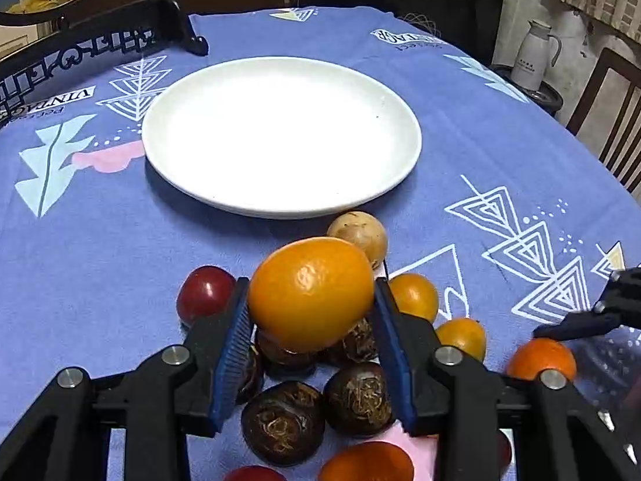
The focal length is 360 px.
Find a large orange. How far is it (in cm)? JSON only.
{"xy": [313, 292], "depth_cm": 9.5}
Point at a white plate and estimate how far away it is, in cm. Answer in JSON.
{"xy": [281, 133], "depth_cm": 34.6}
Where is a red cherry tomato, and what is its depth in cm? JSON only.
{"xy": [206, 300], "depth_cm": 18.6}
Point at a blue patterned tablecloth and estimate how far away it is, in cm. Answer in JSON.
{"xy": [24, 283], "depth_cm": 20.5}
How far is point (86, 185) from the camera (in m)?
0.284
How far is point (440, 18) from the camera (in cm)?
126.7
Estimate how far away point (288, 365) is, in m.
0.179
